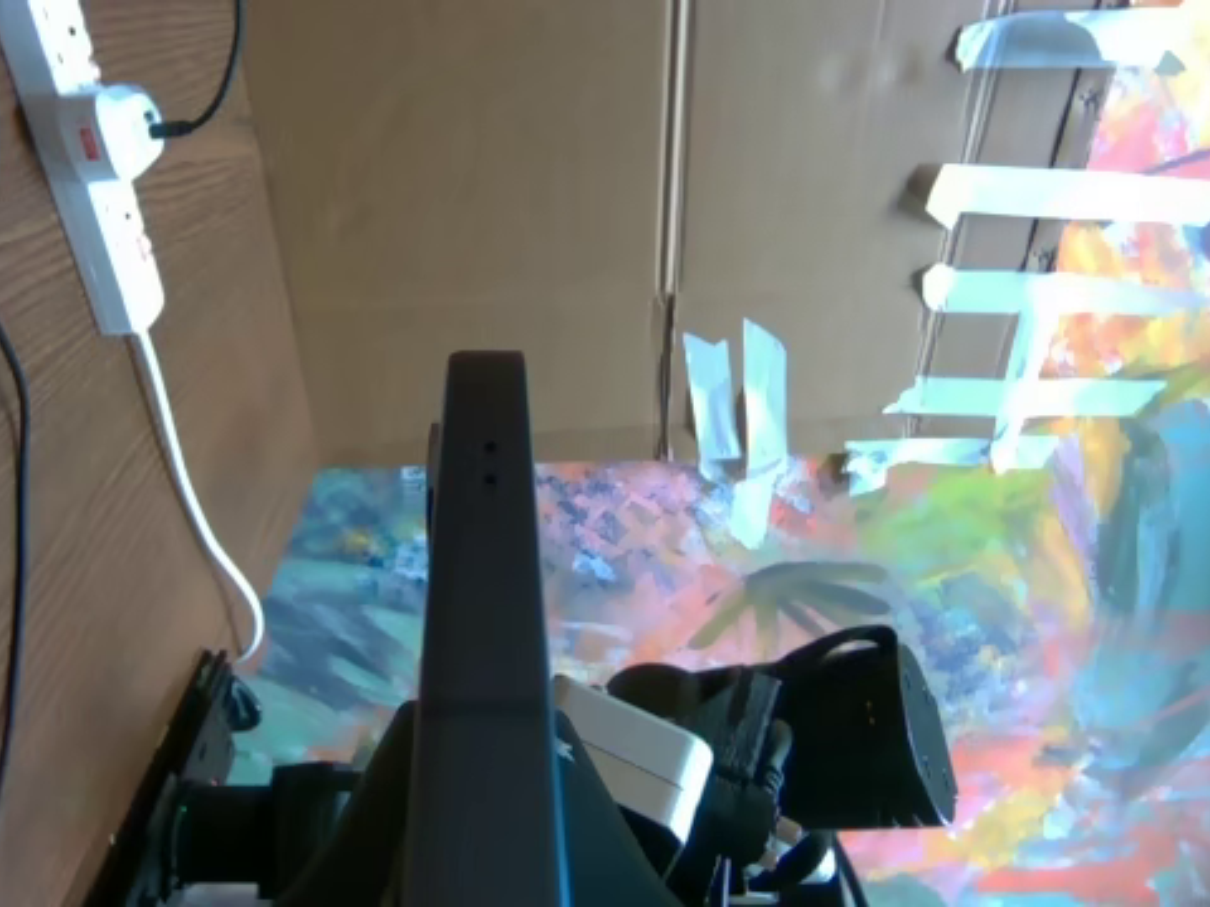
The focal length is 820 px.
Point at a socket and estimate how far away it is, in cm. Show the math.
Pixel: (99, 149)
Edge pixels: (47, 173), (149, 138)
Apparent size = sqrt((149 - 47)^2 + (173 - 138)^2) = 108 px
Real size: about 6.4 cm
Distance = focal length * real size / apparent size = 820 * 6.4 / 108 = 48.6 cm
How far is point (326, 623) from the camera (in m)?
1.210
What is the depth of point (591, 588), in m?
1.164
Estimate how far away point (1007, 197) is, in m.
0.868
